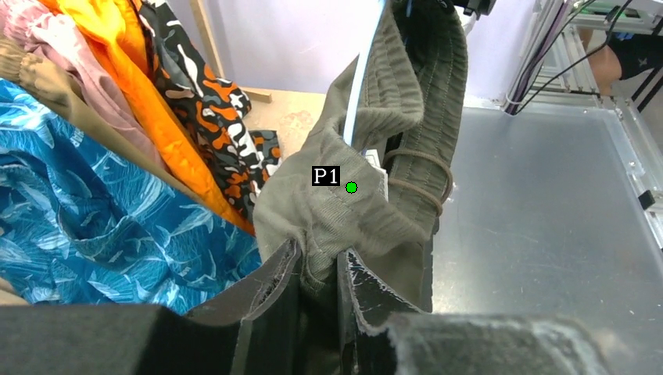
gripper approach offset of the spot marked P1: 0.011 meters
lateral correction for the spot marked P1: right
